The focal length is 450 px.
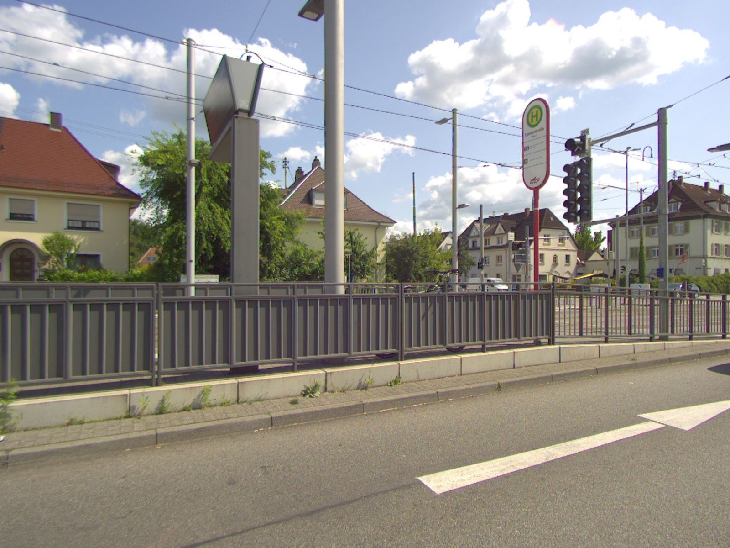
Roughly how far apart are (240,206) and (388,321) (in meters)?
2.25

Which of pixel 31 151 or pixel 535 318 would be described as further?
pixel 31 151

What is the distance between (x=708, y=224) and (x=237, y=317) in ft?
239

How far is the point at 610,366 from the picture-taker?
22.7 ft

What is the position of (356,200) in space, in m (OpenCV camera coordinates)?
(-0.74, -5.89, 37.50)

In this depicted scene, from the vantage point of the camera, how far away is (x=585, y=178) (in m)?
10.1

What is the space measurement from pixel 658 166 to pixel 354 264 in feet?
76.7

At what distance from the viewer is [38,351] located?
13.0 ft

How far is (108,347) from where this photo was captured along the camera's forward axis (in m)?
4.24

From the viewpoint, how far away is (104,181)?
90.9ft

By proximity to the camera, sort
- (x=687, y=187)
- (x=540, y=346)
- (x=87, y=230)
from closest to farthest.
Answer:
(x=540, y=346) → (x=87, y=230) → (x=687, y=187)

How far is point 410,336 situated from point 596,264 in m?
76.0

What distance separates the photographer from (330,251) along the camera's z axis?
5.55 m

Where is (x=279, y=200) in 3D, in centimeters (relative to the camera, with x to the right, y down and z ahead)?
(-649, -537, 3425)

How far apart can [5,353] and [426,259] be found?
37429 mm

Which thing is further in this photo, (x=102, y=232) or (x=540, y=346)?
(x=102, y=232)

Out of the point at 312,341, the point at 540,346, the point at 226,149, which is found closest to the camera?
the point at 226,149

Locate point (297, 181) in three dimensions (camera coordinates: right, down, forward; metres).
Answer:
(-5.46, -7.19, 36.53)

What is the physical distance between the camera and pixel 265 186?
90.3 feet

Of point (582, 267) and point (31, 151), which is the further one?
point (582, 267)

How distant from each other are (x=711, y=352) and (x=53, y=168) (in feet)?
105

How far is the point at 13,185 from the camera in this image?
24.6 metres

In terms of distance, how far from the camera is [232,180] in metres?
4.93
